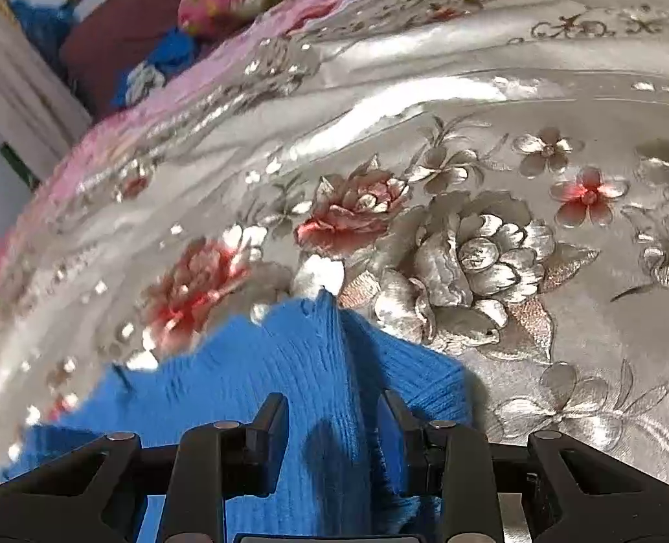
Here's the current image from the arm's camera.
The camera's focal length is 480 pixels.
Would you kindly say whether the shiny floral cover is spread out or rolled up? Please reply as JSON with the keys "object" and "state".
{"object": "shiny floral cover", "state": "spread out"}
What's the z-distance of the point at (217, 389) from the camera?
21.4 cm or so.
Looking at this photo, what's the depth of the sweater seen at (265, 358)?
It's roughly 21.3 cm from the lens.
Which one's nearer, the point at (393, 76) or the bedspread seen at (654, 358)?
Going with the bedspread seen at (654, 358).
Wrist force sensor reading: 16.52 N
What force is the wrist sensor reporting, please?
16.52 N
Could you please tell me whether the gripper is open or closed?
Open
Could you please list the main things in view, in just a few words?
Blue ribbed knit fabric, shiny floral cover, pink fabric, black gripper jaws
